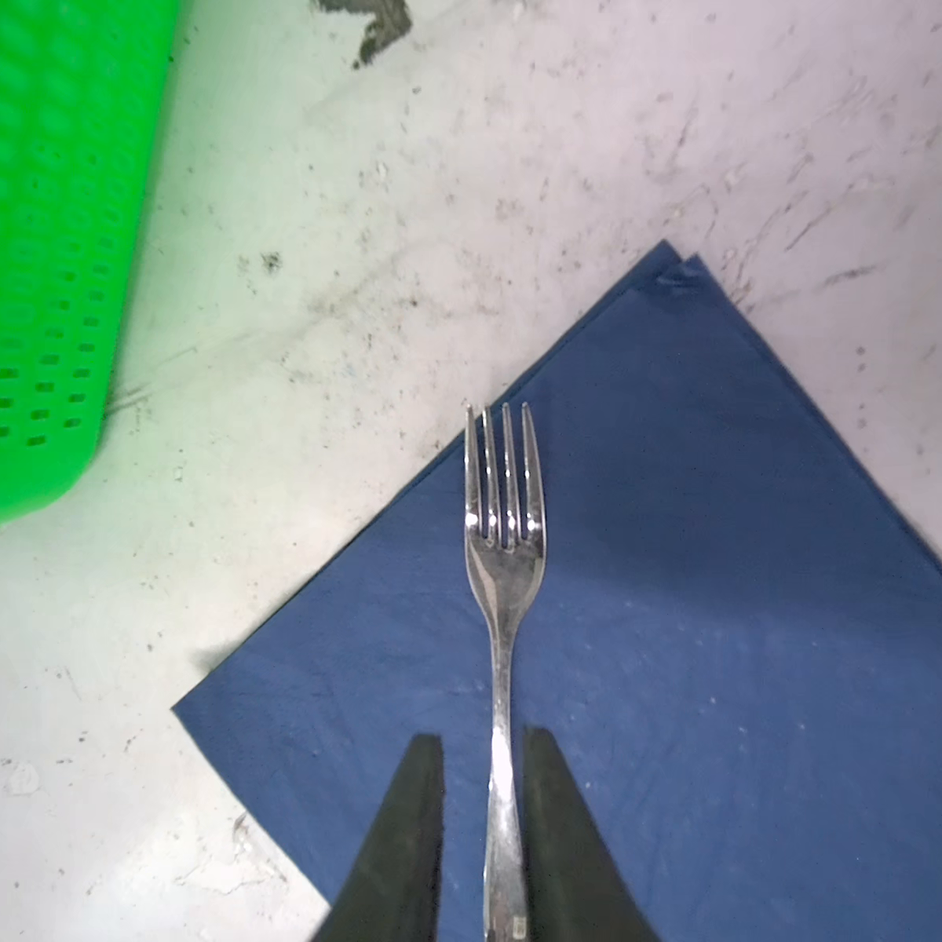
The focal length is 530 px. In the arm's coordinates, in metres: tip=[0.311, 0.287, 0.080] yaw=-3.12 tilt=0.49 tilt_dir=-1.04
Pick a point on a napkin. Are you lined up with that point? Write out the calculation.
Napkin: at (837, 773)
Where the gripper would land: (521, 635)
Gap right in the image ≈ 0.083 m
Gap up in the image ≈ -0.029 m
Image right, in the arm's axes = (cos(yaw), sin(yaw)) = (cos(-3.12), sin(-3.12)) = (-1.000, -0.022)
Image up, in the arm's axes = (-sin(yaw), cos(yaw)) = (0.022, -1.000)
Move = gap right × image right + gap up × image up = 0.083 × (-1.000, -0.022) + (-0.029) × (0.022, -1.000) = (-0.084, 0.027) m
Goal = tip + move = (0.311, 0.287) + (-0.084, 0.027) = (0.227, 0.314) m
Length of the move = √((-0.084)² + 0.027²) = 0.088 m
Lined up (within 0.02 m)? 0.088 ≥ 0.02, so no
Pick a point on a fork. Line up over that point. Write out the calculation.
Fork: at (502, 538)
Where the gripper would land: (521, 635)
Gap right in the image ≈ -0.005 m
Gap up in the image ≈ 0.026 m
Image right, in the arm's axes = (cos(yaw), sin(yaw)) = (cos(-3.12), sin(-3.12)) = (-1.000, -0.022)
Image up, in the arm's axes = (-sin(yaw), cos(yaw)) = (0.022, -1.000)
Move = gap right × image right + gap up × image up = -0.005 × (-1.000, -0.022) + 0.026 × (0.022, -1.000) = (0.006, -0.026) m
Goal = tip + move = (0.311, 0.287) + (0.006, -0.026) = (0.317, 0.261) m
Length of the move = √(0.006² + (-0.026)²) = 0.027 m
Already lined up (within 0.02 m)? 0.027 ≥ 0.02, so no
